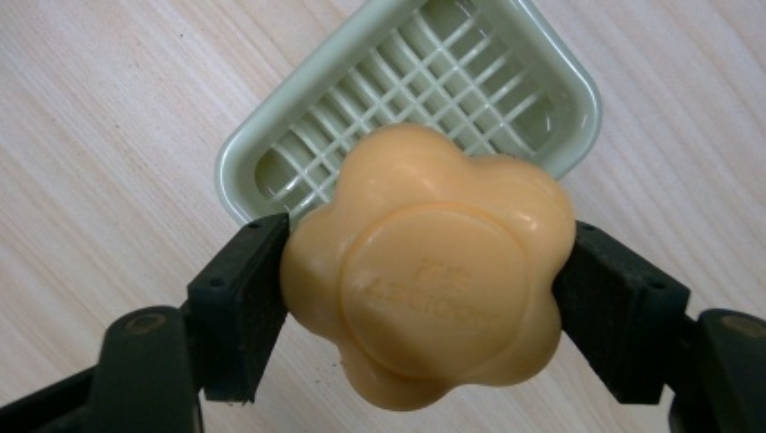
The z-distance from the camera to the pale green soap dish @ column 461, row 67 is 5.7 inches.
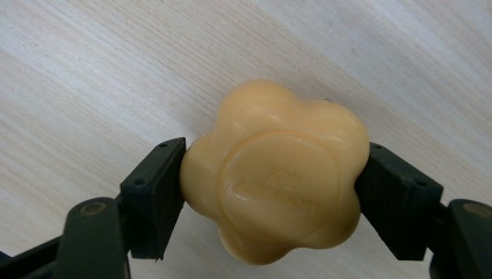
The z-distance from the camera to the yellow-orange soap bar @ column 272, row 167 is 2.9 inches.
